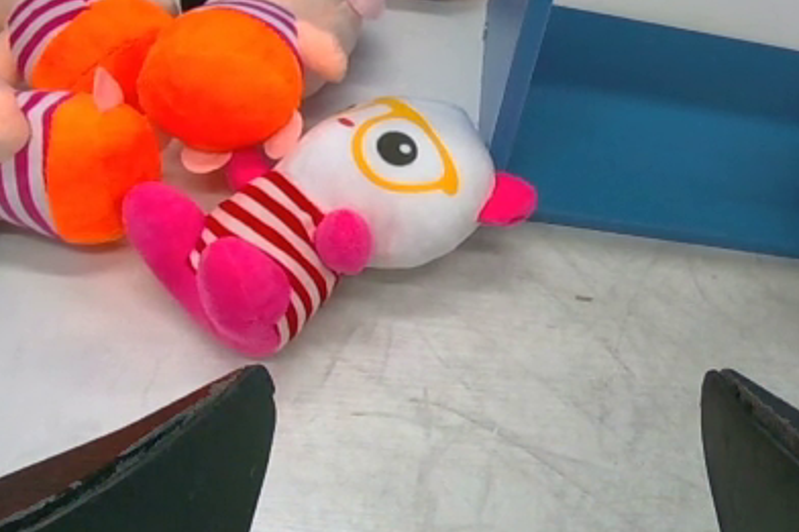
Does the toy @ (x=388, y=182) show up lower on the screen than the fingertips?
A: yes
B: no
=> B
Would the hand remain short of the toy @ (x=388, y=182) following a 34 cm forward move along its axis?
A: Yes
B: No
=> B
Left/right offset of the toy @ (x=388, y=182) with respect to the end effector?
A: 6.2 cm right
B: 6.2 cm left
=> B
